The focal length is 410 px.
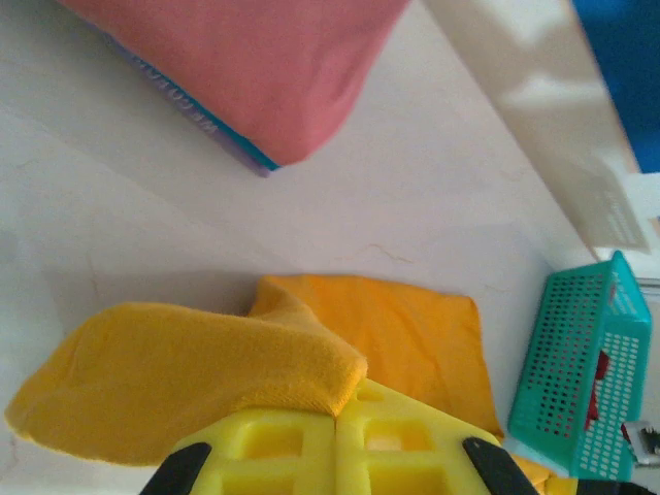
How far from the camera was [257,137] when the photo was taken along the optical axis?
261mm

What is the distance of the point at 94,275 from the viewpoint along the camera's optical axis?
25.4 cm

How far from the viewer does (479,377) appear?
52.7 centimetres

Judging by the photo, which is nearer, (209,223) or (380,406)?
(380,406)

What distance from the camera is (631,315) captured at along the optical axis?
0.756 meters

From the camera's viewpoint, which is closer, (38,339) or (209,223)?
(38,339)

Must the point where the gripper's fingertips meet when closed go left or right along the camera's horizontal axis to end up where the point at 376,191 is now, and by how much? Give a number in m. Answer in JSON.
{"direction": "right", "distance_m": 0.046}

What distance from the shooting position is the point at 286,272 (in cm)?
34.7

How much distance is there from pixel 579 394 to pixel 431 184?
13.88 inches

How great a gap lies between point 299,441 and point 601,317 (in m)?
0.652

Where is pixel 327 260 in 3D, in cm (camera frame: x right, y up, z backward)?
(-0.3, -1.2, -37.7)

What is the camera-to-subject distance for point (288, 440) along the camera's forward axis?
0.236 feet

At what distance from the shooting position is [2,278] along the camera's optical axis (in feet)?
0.737

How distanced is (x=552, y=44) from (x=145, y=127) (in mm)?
471

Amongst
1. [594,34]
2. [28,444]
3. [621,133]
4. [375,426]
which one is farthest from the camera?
[621,133]

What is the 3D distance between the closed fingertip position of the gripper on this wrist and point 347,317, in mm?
287

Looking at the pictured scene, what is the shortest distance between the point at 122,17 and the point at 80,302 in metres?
0.165

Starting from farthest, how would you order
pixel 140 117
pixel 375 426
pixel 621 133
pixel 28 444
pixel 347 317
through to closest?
pixel 621 133 → pixel 347 317 → pixel 140 117 → pixel 28 444 → pixel 375 426

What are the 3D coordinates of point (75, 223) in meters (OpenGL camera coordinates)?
(-0.157, 0.015, -0.248)

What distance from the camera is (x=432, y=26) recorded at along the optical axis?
0.484 m

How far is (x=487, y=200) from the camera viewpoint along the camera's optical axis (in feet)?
1.841

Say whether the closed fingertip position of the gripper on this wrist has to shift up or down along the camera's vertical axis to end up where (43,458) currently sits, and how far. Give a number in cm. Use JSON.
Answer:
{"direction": "down", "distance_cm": 9.0}

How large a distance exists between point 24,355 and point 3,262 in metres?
0.054

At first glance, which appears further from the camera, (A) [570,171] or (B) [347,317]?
(A) [570,171]

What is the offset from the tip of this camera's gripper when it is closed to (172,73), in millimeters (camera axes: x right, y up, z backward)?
(-88, 130, -127)

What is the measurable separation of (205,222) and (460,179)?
0.346 metres

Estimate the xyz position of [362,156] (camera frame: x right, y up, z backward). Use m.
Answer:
(0.032, 0.091, -0.406)
